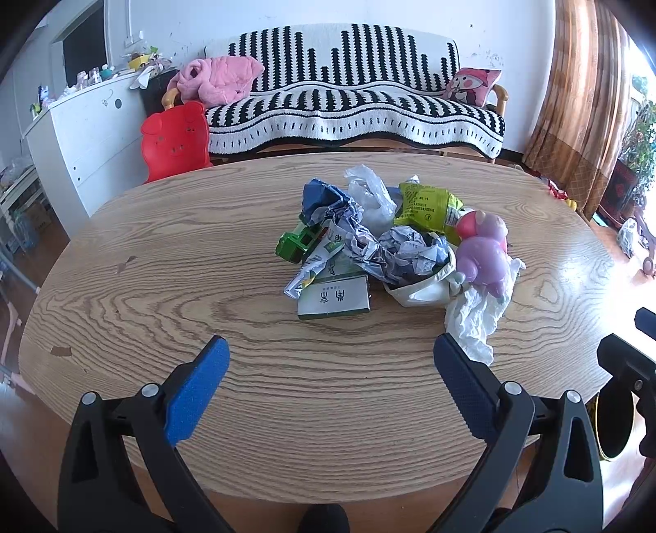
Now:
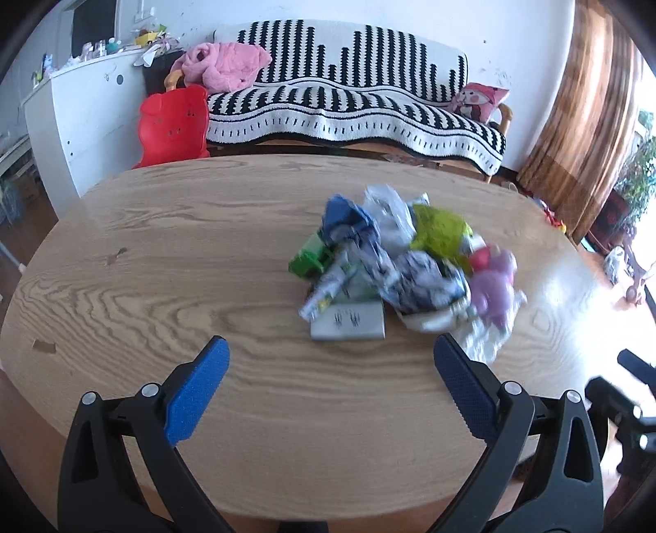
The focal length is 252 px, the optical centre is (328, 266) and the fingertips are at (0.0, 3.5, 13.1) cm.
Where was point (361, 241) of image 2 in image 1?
[338, 218]
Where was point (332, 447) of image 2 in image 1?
[326, 426]
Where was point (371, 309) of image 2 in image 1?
[356, 284]
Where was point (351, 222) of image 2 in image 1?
[328, 203]
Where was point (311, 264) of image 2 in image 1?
[295, 246]
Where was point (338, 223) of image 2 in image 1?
[317, 205]
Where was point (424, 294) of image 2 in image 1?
[407, 263]
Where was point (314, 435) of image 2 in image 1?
[308, 415]
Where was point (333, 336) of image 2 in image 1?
[319, 313]
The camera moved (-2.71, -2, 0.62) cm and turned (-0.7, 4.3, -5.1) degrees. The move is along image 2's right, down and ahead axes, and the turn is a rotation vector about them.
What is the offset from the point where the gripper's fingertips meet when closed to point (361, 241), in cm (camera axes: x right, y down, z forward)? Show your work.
In image 1: (338, 218)
Lens distortion: small
With the camera's turn undone = (338, 218) rotated by (0.7, -4.3, 5.1) degrees = (323, 215)
Parallax in x = 323 - 361 = -38 px
Pixels from centre = 323 - 328 = -5 px
Depth = (focal length × move right - pixels from centre × move ahead) / parallax = (252 × (-2.71) - (-5) × 0.62) / (-38) = (-682.92 - (-3.1)) / (-38) = -679.82 / (-38) = 17.9 cm
Right of the camera = (x - centre x) × depth / focal length = (361 - 328) × 17.9 / 252 = 2.3 cm
Down from the camera = (y - centre y) × depth / focal length = (241 - 266) × 17.9 / 252 = -1.8 cm
Offset = (right, down, depth) - fingertips = (2.3, -1.8, 17.9) - (0.0, 3.5, 13.1) = (2.3, -5.3, 4.8) cm
Between the fingers? no
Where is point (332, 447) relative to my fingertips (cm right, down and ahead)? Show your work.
In image 1: (326, 426)
Lens distortion: too large to triangulate
Estimated depth ≈ 15.2 cm
Right of the camera ≈ 0.3 cm
Down from the camera ≈ 13.5 cm
Offset = (right, down, depth) - fingertips = (0.3, 13.5, 15.2) - (0.0, 3.5, 13.1) = (0.3, 10.0, 2.1) cm
Between the fingers? no
